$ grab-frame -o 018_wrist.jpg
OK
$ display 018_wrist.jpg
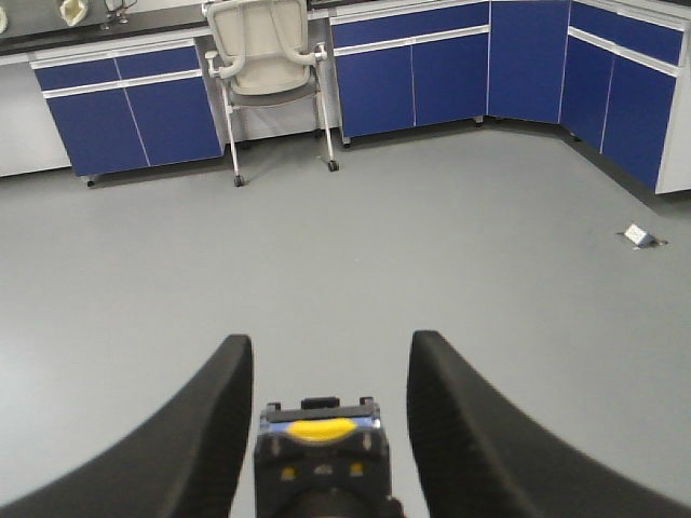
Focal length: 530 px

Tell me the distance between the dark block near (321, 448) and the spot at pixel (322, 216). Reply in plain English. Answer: Estimated: 2.19 meters.
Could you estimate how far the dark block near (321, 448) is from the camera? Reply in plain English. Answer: About 0.11 meters from the camera.
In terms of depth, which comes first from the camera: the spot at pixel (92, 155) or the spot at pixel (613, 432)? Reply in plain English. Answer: It looks like the spot at pixel (613, 432) is nearer.
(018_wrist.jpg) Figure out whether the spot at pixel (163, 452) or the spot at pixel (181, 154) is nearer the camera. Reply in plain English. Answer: The spot at pixel (163, 452) is closer.
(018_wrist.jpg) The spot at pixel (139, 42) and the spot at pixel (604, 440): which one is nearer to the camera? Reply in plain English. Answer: Going with the spot at pixel (604, 440).
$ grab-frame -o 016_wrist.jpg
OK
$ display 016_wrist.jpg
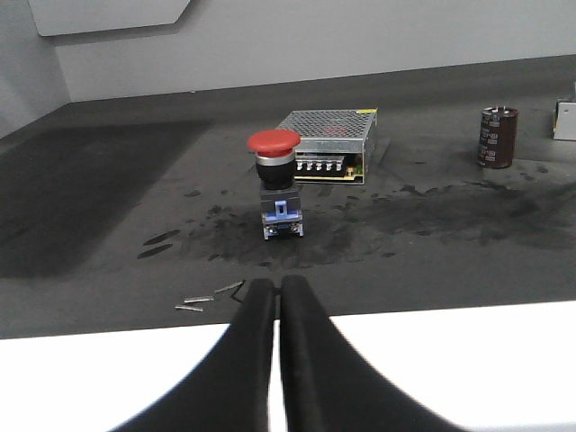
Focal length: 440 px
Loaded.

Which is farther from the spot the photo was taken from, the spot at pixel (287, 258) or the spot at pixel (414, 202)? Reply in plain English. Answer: The farther one is the spot at pixel (414, 202).
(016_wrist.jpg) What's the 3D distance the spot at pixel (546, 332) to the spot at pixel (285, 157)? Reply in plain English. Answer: They're about 0.18 meters apart.
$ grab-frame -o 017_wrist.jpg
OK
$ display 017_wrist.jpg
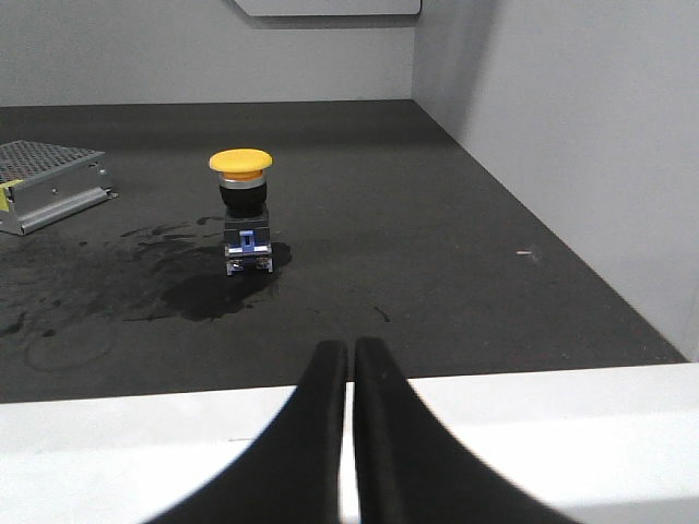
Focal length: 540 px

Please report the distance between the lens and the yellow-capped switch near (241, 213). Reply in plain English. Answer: Somewhere near 0.34 meters.
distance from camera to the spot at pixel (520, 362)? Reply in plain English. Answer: Estimated at 0.27 meters.
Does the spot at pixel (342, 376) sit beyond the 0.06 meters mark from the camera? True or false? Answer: true
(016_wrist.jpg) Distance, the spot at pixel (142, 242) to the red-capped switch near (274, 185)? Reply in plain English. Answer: Close to 0.12 meters.
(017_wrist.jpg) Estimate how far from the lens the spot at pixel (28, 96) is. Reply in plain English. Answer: 0.87 meters, roughly.
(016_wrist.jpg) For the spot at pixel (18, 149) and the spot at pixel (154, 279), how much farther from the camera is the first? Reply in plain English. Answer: By about 0.34 meters.
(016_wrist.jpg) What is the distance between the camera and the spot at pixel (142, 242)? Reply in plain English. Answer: That's 0.35 meters.
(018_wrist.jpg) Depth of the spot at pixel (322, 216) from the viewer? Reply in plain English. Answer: Close to 2.30 meters.
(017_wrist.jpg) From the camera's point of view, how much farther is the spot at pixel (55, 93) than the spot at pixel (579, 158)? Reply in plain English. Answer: The gap is 0.50 meters.
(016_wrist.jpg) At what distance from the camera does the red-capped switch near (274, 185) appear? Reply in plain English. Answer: I'd say 0.32 meters.
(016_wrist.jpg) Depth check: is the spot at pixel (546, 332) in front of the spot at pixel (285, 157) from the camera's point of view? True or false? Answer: true
